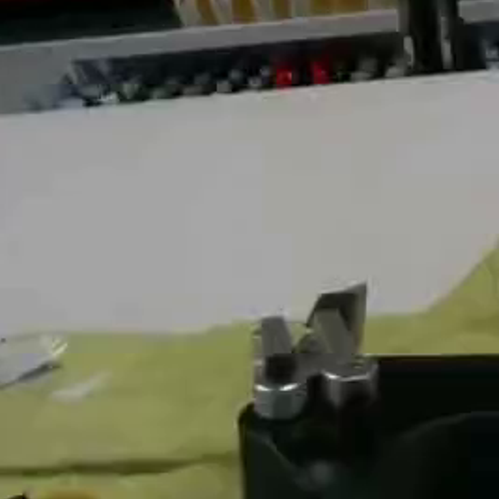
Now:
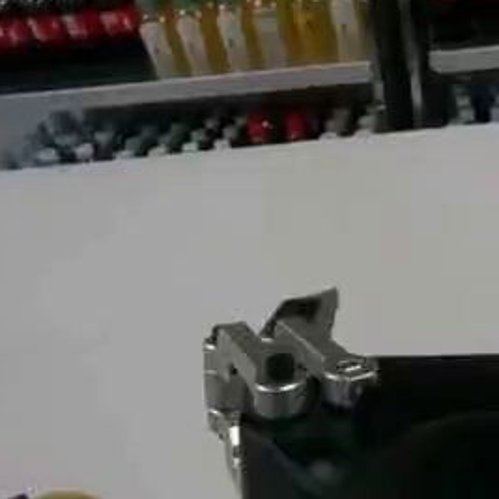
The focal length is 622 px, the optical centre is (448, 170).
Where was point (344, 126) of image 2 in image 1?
[370, 76]
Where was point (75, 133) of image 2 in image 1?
[102, 83]
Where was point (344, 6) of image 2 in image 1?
out of view
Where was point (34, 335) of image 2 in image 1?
[74, 271]
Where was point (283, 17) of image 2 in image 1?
out of view
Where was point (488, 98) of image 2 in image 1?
out of view
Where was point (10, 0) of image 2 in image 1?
out of view
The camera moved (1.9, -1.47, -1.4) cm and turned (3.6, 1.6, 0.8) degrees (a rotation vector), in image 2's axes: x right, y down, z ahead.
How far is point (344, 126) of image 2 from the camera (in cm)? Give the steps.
In image 1: (370, 76)
Lens distortion: small
Without the rotation = (370, 76) rotated by (-3.6, -1.6, -0.8) degrees = (352, 117)
Disparity in y = 117 − 126 = -9 px, too small to triangulate
Estimated depth ≈ 127.5 cm
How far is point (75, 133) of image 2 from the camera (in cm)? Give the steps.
In image 1: (102, 83)
Lens distortion: small
Without the rotation = (102, 83) rotated by (-3.6, -1.6, -0.8) degrees = (80, 126)
Disparity in y = 126 − 133 = -7 px, too small to triangulate
Estimated depth ≈ 135.1 cm
